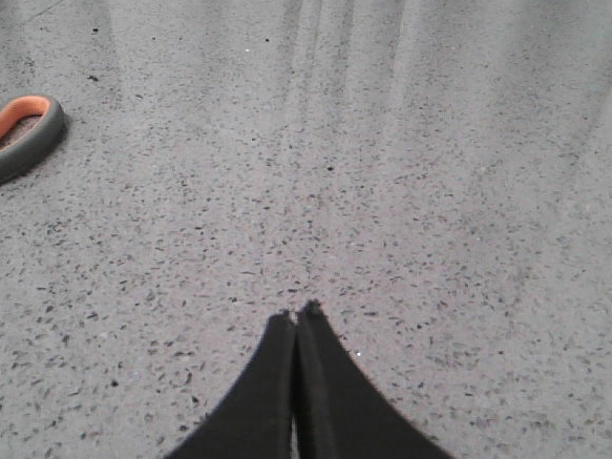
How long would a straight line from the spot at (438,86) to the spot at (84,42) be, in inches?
9.6 in
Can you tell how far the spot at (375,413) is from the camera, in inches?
2.9 in
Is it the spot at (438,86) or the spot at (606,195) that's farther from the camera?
The spot at (438,86)
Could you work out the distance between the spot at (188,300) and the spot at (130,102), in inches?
6.2 in
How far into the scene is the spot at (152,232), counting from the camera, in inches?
8.0 in
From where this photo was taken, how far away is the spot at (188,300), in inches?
7.0 in
